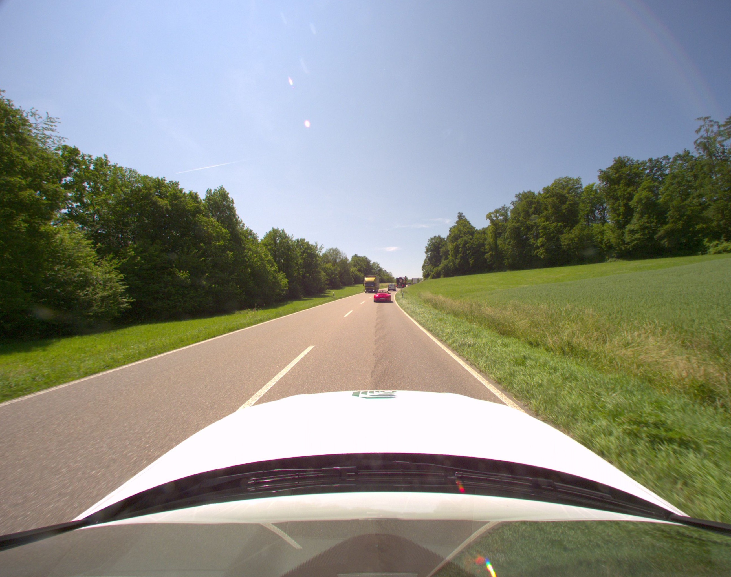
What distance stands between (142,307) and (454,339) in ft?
128

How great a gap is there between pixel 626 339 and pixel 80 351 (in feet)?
71.4

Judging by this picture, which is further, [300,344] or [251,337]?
[251,337]

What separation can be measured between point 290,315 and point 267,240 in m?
52.1

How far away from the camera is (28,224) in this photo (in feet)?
61.5

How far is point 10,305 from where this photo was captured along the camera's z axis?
16644 mm

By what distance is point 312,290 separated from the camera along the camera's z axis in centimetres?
6860

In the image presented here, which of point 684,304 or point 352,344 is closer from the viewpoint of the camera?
point 352,344

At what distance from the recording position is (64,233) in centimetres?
2334

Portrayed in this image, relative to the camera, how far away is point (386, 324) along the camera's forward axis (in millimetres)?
11736

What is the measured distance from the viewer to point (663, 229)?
233 feet

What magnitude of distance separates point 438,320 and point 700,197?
117888 millimetres

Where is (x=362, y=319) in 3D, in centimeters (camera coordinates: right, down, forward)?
(-41, 163, 1410)

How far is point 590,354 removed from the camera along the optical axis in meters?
7.19

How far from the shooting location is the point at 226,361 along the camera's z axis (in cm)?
594

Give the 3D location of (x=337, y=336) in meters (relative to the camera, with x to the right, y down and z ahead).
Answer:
(-1.07, 1.58, 8.89)

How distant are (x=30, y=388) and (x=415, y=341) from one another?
25.3 ft

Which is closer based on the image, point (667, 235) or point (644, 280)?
point (644, 280)

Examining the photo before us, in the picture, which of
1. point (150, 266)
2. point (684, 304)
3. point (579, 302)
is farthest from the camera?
point (150, 266)

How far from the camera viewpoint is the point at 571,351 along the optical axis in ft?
24.6

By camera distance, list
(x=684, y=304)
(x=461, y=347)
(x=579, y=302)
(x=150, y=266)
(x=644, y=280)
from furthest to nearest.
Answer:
(x=150, y=266), (x=644, y=280), (x=579, y=302), (x=684, y=304), (x=461, y=347)

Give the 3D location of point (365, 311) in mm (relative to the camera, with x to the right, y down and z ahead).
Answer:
(-360, 1651, 18807)

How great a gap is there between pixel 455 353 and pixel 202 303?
3457 centimetres
